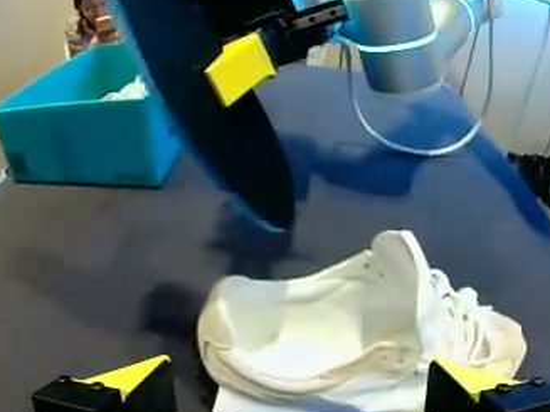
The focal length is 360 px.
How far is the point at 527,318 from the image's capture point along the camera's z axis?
32.8 cm

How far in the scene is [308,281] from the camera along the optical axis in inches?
10.37

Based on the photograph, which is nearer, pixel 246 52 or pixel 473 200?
pixel 246 52

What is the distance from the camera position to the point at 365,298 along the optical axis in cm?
26.5

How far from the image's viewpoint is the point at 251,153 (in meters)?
0.182

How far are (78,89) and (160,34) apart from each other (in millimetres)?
701

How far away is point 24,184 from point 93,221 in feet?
0.691

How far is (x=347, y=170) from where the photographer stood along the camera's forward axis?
1.807 ft

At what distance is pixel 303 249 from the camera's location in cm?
41.3

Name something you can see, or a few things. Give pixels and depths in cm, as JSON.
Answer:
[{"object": "shoe", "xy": [355, 337], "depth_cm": 27.4}, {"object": "insole", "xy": [172, 34], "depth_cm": 13.4}]

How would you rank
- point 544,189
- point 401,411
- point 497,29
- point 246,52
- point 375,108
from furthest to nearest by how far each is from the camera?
1. point 544,189
2. point 497,29
3. point 375,108
4. point 401,411
5. point 246,52

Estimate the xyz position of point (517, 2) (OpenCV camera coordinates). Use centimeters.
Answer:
(140.8, -126.5, 150.6)

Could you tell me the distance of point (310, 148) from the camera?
0.601 meters

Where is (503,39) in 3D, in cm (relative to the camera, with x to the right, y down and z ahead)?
(136.9, -105.7, 167.8)

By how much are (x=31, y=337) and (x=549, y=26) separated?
2594 millimetres

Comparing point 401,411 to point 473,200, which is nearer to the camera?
point 401,411

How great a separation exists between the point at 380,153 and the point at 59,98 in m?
0.643

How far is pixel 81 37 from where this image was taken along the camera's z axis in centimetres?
140.6
